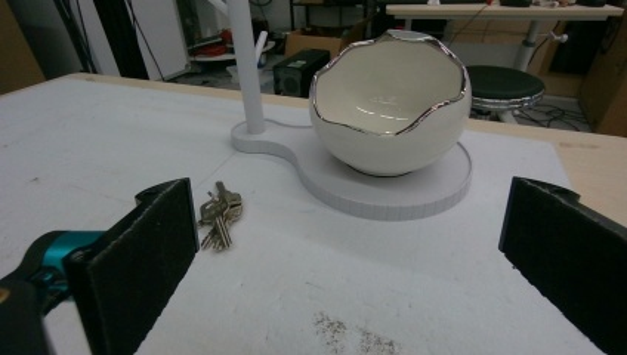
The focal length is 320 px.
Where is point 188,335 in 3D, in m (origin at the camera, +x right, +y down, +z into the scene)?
(-0.073, 0.093, 0.187)

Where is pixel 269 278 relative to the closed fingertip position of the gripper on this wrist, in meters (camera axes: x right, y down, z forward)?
(-0.038, 0.063, 0.106)

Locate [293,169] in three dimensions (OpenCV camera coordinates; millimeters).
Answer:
(-20, -8, 325)

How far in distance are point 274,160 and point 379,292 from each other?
0.593 ft

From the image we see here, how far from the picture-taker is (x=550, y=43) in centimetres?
189.0

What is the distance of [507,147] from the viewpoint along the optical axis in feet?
1.152

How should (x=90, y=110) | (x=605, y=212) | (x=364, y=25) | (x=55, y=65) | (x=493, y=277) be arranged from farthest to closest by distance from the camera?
1. (x=364, y=25)
2. (x=55, y=65)
3. (x=90, y=110)
4. (x=605, y=212)
5. (x=493, y=277)

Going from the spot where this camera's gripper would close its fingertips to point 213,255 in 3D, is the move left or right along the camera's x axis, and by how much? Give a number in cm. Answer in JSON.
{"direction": "left", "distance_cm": 8.2}

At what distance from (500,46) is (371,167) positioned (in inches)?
88.97

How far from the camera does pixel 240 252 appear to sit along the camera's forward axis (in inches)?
9.40

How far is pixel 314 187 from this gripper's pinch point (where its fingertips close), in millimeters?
173

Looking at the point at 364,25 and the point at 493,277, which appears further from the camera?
the point at 364,25

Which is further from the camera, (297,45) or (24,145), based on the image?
(297,45)

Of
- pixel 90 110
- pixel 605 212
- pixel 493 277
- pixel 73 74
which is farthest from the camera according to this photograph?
pixel 73 74

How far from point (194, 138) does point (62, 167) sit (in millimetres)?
138

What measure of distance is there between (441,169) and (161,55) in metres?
2.666

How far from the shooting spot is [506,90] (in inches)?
40.47

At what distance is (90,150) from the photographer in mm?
372

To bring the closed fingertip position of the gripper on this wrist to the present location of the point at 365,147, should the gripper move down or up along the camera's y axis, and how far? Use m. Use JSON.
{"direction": "up", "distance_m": 0.029}

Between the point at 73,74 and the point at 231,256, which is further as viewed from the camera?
the point at 73,74

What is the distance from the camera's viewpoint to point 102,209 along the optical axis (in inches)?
11.13

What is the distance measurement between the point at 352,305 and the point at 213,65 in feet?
9.693

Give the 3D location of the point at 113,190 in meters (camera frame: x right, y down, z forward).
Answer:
(-0.191, 0.012, 0.306)

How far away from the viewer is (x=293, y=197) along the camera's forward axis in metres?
0.289

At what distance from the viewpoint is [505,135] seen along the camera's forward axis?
375 mm

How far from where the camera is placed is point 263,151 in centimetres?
35.0

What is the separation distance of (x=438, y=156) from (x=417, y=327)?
13.2cm
